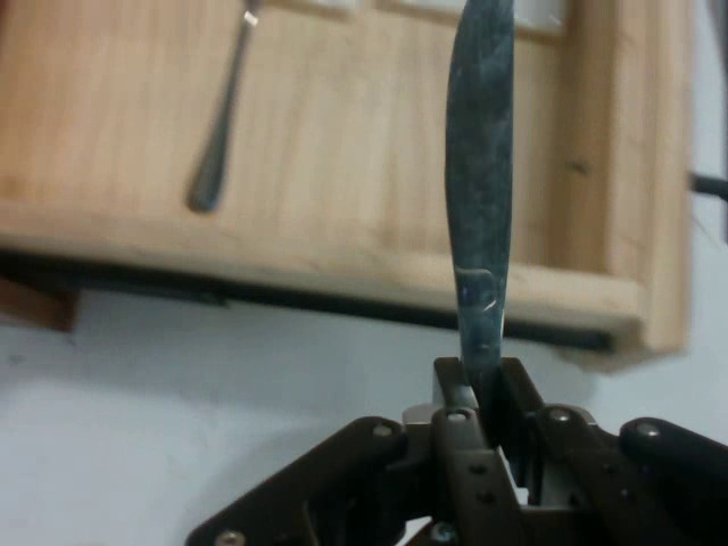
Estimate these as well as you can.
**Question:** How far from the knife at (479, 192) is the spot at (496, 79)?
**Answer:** About 2.6 cm.

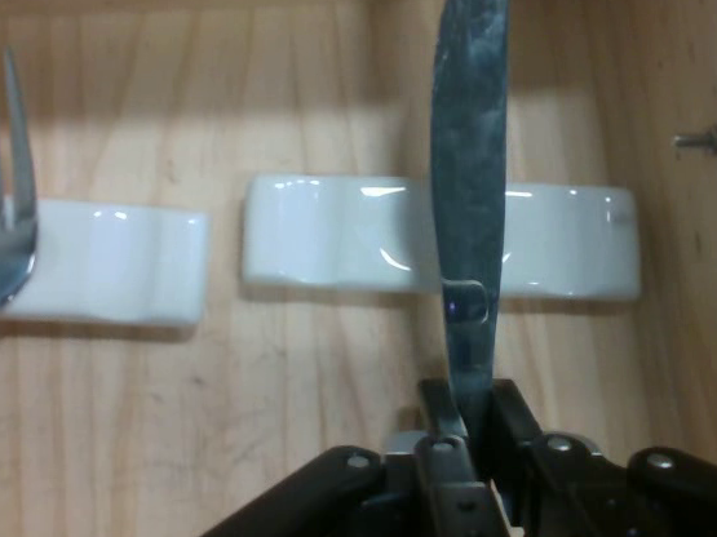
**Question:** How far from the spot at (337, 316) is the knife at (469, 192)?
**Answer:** About 7.1 cm.

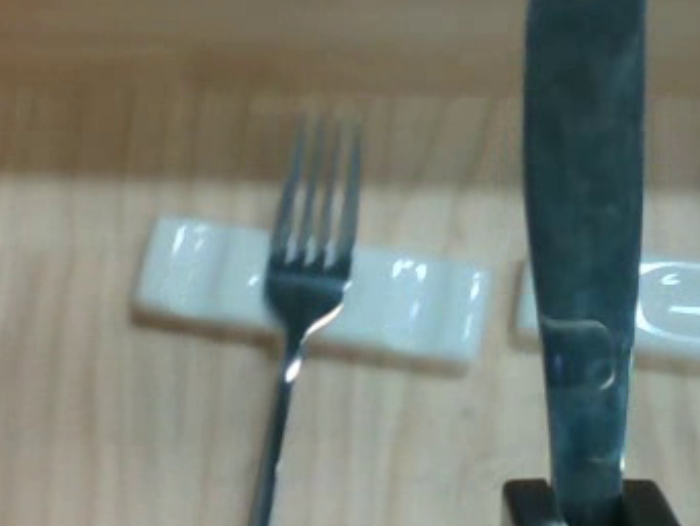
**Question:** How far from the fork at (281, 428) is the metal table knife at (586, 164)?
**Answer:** About 25.5 cm.

